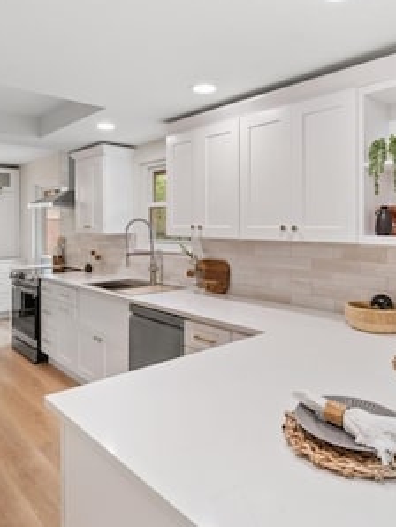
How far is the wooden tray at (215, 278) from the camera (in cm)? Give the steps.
Edge pixels: (213, 258), (213, 293)
True size ~ 28.4 cm
Apparent size = 293 - 258 = 35 px
Focal length ~ 410 px
Depth = focal length * true size / apparent size = 410 * 28.4 / 35 = 332.7 cm
